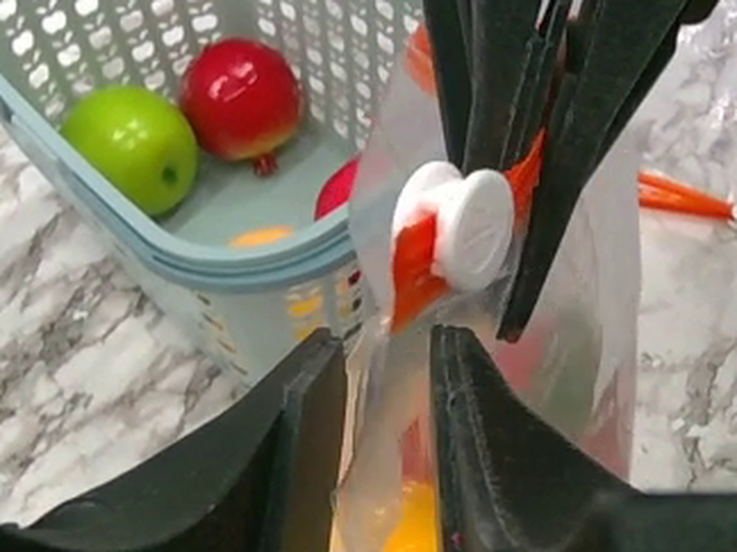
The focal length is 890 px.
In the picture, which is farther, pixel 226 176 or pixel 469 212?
pixel 226 176

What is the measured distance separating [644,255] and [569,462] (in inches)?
18.58

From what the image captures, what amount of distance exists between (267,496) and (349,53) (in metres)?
0.46

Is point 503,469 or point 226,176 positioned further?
point 226,176

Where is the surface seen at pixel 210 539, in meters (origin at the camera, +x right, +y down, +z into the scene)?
(-0.011, 0.019, 0.066)

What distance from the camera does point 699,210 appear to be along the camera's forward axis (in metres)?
0.54

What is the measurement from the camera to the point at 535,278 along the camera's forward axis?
15.2 centimetres

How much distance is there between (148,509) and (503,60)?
89mm

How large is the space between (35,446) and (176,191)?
0.16 meters

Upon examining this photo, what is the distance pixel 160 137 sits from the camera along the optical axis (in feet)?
1.72

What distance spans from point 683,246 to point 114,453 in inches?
13.73

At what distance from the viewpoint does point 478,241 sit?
0.474 ft

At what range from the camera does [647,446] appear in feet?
1.52

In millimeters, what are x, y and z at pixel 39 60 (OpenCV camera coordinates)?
(-187, -124, 516)

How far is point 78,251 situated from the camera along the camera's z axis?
567 mm

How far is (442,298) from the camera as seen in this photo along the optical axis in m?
0.15

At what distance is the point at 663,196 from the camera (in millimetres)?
548

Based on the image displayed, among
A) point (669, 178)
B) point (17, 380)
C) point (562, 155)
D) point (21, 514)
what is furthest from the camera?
point (669, 178)

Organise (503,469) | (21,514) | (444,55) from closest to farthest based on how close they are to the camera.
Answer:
(503,469), (444,55), (21,514)

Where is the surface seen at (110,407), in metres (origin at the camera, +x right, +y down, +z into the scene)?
(-0.140, 0.072, 0.500)

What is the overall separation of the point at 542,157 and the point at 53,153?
0.29 meters

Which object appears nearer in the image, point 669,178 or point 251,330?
point 251,330

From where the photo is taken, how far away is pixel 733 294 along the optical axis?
512 millimetres
